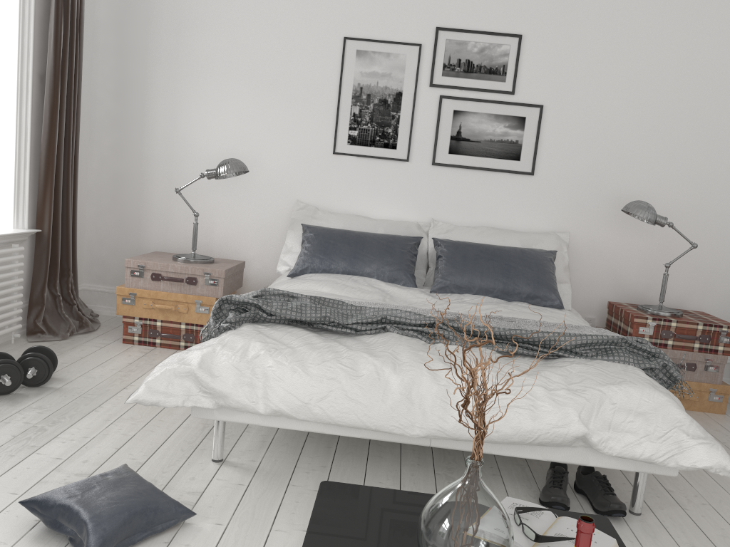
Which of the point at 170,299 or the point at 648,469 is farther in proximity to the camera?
the point at 170,299

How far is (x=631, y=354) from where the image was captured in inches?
106

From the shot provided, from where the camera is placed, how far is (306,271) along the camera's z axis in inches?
156

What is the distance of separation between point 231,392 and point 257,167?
257 centimetres

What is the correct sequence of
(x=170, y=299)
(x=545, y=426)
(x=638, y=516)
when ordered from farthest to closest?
(x=170, y=299)
(x=638, y=516)
(x=545, y=426)

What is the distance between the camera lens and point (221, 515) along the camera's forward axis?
216cm

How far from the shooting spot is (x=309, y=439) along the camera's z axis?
9.43ft

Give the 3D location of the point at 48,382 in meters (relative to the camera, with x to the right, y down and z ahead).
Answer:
(-1.63, 0.56, 3.25)

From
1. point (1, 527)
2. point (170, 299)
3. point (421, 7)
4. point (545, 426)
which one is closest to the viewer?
point (1, 527)

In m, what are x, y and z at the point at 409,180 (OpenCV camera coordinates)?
(0.32, -0.67, 4.53)

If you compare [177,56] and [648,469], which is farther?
[177,56]

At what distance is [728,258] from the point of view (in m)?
4.46

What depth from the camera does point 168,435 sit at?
276 cm

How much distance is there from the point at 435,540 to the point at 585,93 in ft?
12.5

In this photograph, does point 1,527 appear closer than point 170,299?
Yes

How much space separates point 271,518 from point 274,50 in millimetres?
3350

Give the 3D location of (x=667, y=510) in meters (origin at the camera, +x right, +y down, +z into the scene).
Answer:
(1.22, 0.95, 2.54)

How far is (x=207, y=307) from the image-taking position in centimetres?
400

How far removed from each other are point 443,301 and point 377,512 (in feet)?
7.07

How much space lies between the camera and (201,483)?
2.36 metres

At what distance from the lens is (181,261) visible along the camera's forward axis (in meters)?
4.09

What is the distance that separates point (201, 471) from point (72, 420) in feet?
2.49

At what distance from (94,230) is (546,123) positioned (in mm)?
3379
